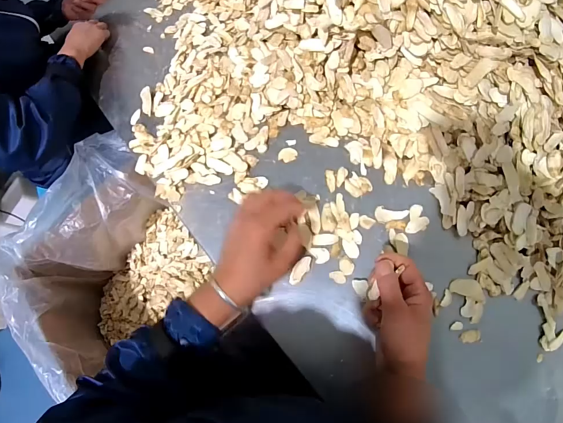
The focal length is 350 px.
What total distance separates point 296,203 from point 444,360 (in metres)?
0.27

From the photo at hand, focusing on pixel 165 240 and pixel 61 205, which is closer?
pixel 61 205

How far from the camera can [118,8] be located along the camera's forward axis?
0.69m

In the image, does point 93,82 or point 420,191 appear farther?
point 93,82

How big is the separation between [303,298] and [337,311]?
0.151ft

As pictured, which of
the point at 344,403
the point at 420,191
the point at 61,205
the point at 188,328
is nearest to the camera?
the point at 188,328

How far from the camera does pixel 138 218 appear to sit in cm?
80.8

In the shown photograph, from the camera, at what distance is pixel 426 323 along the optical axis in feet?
1.07

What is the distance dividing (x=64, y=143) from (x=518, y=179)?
802mm

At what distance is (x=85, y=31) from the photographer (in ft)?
1.85

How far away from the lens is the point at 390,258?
0.36 metres

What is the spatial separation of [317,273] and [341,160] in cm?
15.0

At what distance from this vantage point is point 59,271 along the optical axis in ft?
2.48

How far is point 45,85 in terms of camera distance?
0.48m

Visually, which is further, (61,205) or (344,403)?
(61,205)

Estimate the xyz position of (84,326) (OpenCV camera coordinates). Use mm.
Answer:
(-518, 309, 801)

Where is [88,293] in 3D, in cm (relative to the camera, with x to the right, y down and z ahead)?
(-54.3, 23.4, 87.7)

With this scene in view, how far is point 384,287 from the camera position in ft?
1.12

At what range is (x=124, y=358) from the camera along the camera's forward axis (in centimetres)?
34.0

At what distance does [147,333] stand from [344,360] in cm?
23.6

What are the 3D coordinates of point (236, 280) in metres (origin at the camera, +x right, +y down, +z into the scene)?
(-0.046, 0.072, 0.361)

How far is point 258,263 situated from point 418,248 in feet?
0.67

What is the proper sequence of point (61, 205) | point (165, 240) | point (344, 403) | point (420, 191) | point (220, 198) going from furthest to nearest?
point (165, 240) → point (61, 205) → point (220, 198) → point (420, 191) → point (344, 403)
